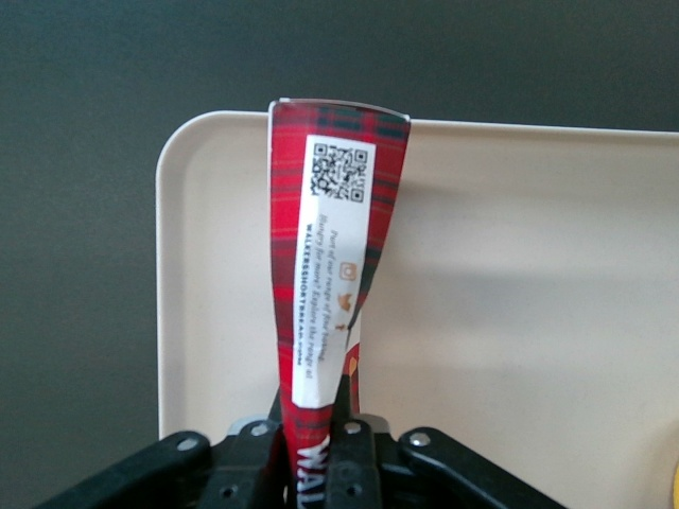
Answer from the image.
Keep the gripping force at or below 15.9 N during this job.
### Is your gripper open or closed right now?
It is closed around a red tartan package.

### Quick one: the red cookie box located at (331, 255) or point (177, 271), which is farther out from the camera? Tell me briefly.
I'd go with point (177, 271).

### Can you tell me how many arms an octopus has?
Eight arms

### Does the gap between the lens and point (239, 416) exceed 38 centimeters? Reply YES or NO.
NO

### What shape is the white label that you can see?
A long rectangle

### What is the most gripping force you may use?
15.9 N

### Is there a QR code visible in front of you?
Yes, there is a QR code on a white label.

